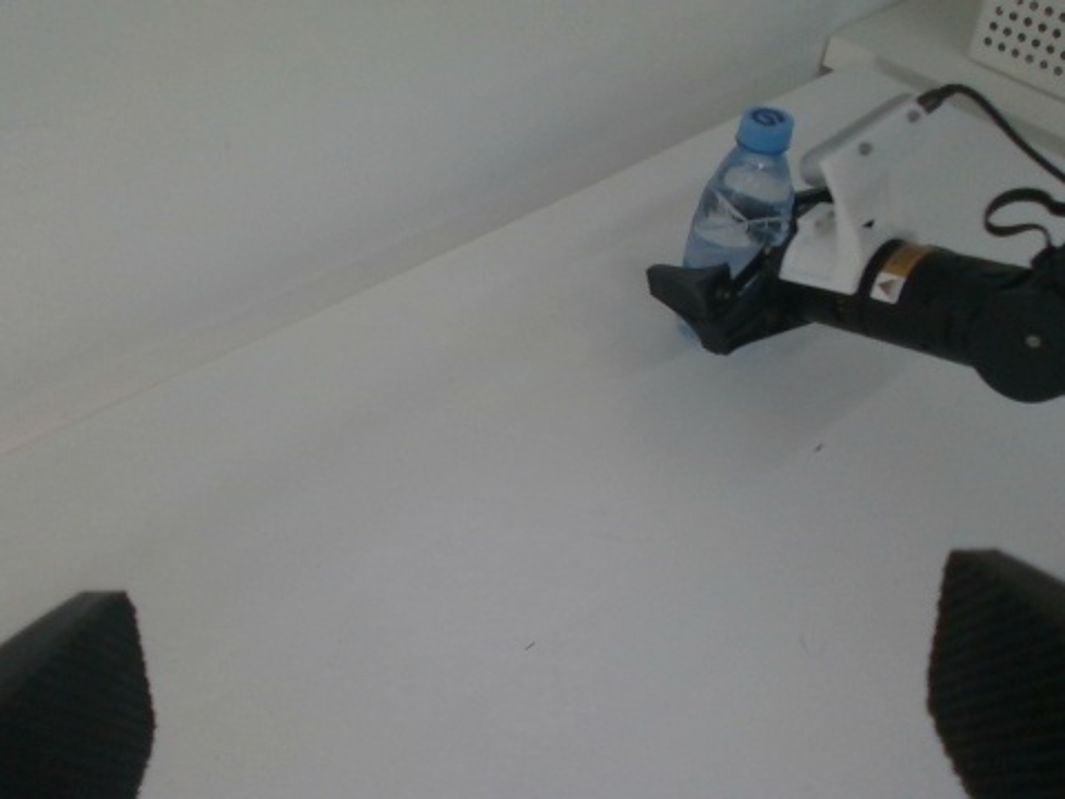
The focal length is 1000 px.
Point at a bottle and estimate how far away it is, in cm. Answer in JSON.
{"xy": [742, 225], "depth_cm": 62.9}
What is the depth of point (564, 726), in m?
0.494
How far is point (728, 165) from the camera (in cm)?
62.1
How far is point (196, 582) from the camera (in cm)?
54.9
